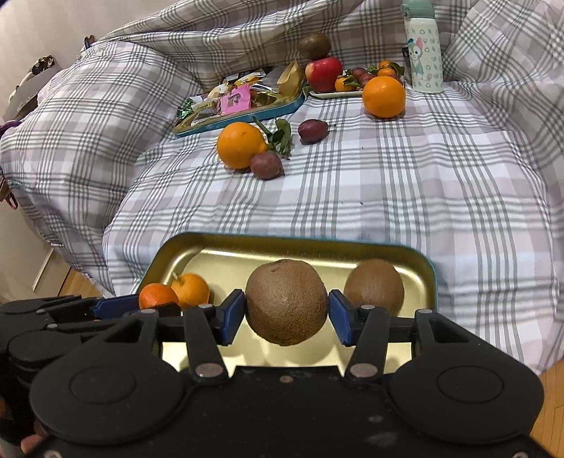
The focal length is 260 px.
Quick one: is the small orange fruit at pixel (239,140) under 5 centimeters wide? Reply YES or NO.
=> NO
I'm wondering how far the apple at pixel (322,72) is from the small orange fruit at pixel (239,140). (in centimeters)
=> Approximately 24.2 centimeters
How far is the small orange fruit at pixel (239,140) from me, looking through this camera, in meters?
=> Approximately 0.340 meters
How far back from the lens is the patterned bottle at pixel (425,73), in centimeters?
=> Approximately 36.7 centimeters
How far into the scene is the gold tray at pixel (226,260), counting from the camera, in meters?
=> Approximately 0.305 meters
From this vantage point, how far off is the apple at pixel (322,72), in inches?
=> Approximately 17.1 inches
